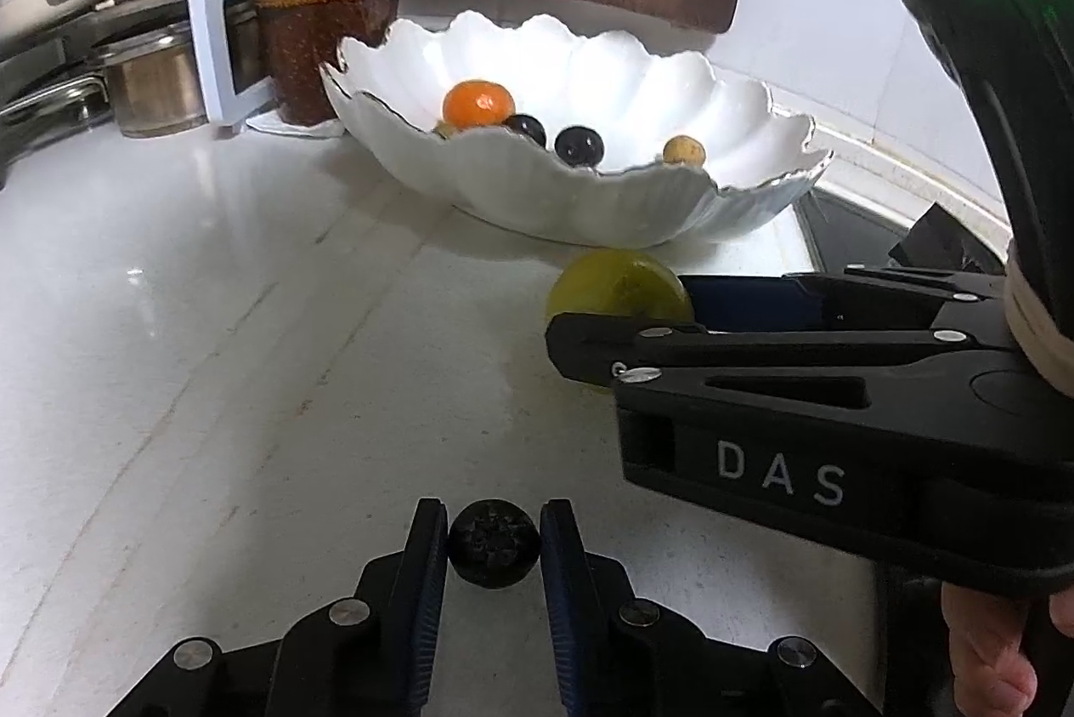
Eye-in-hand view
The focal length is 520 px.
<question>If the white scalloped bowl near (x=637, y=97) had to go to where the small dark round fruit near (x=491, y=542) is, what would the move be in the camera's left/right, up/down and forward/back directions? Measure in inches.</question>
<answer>Left: 4.4 inches, down: 10.0 inches, back: 8.9 inches</answer>
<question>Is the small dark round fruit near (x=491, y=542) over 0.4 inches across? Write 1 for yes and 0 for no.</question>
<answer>1</answer>
